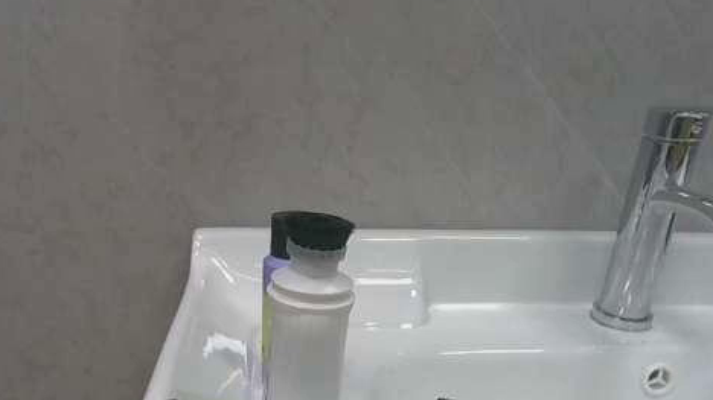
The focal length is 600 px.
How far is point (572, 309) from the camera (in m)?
0.571
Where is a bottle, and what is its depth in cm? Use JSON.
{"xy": [311, 294], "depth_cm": 25.7}
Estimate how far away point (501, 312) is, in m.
0.569
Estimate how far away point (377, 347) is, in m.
0.495
